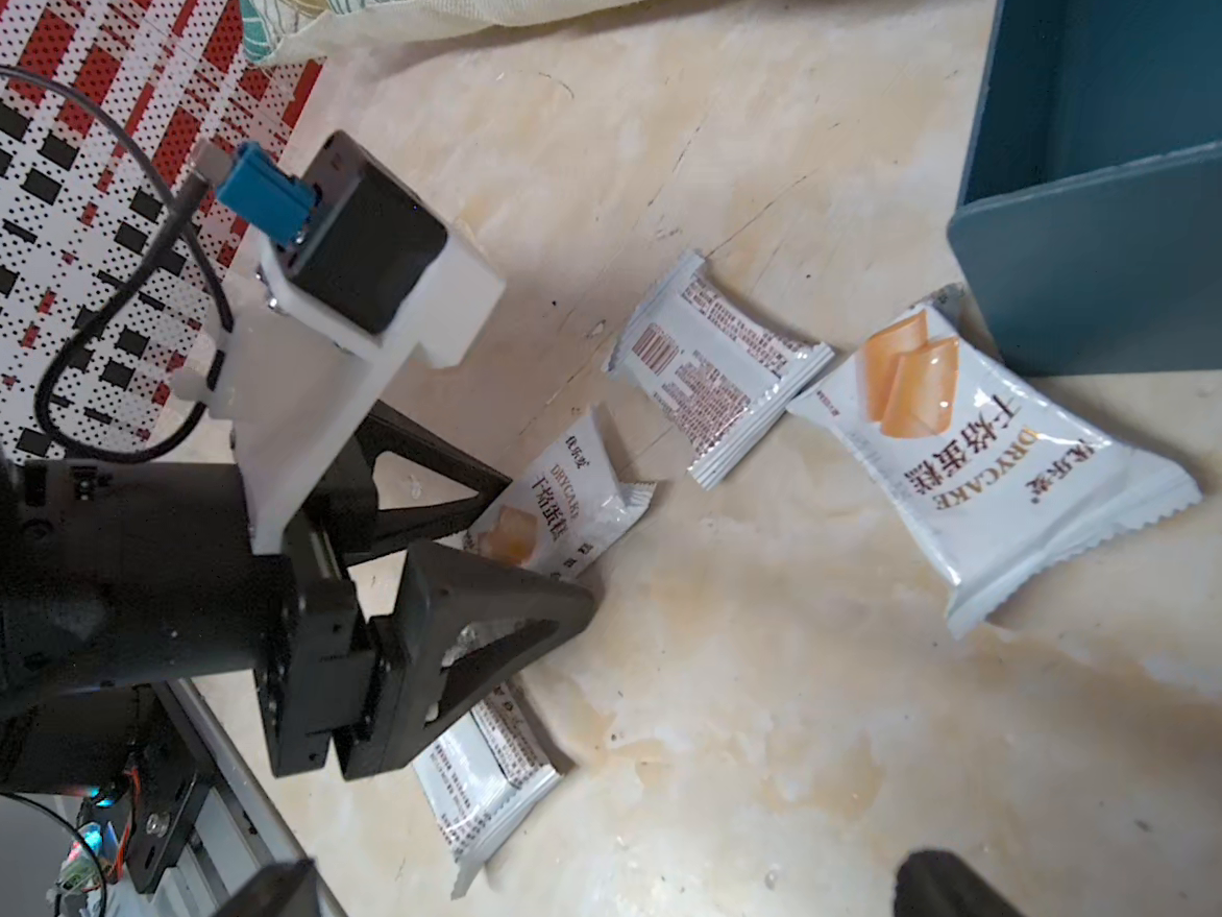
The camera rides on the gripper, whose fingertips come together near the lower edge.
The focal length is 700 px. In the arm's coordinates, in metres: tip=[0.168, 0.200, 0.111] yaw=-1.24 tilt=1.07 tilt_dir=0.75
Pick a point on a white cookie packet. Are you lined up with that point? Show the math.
White cookie packet: pixel (1012, 487)
Going straight down, the gripper lands at: (860, 907)
Gap right in the picture ≈ 0.055 m
Gap up in the picture ≈ 0.083 m
Picture right, in the arm's axes = (cos(yaw), sin(yaw)) = (cos(-1.24), sin(-1.24)) = (0.325, -0.946)
Picture up, in the arm's axes = (-sin(yaw), cos(yaw)) = (0.946, 0.325)
Move = gap right × picture right + gap up × picture up = 0.055 × (0.325, -0.946) + 0.083 × (0.946, 0.325) = (0.096, -0.025) m
New position = tip + move = (0.168, 0.200) + (0.096, -0.025) = (0.264, 0.175) m
Distance to move = √(0.096² + (-0.025)²) = 0.099 m
Lined up (within 0.02 m)? 0.099 ≥ 0.02, so no
